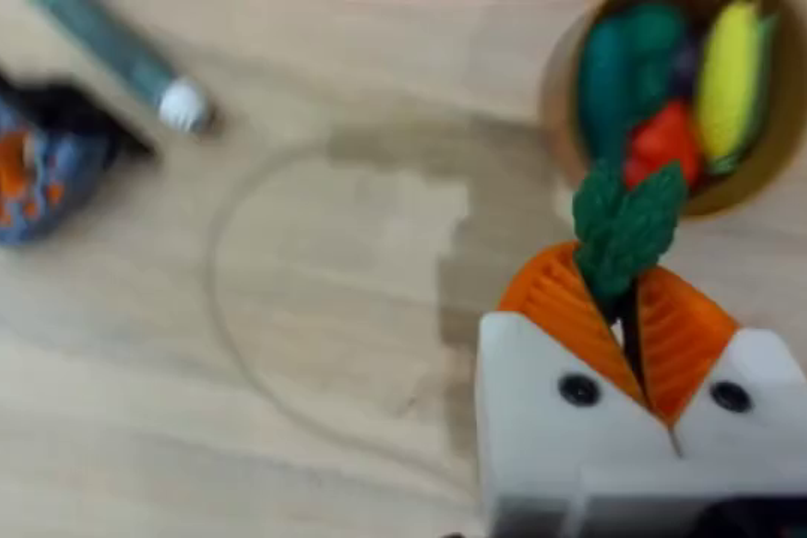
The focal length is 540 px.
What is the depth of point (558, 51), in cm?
41.6
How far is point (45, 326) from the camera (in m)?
0.400
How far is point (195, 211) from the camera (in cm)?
40.6
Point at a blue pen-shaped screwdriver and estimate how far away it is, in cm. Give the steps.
Pixel: (168, 90)
Edges: (113, 69), (140, 39)
Apparent size = sqrt((140 - 113)^2 + (69 - 39)^2) = 40 px
Real size ≈ 2.9 cm
Depth = focal length * real size / apparent size = 540 * 2.9 / 40 = 39.1 cm
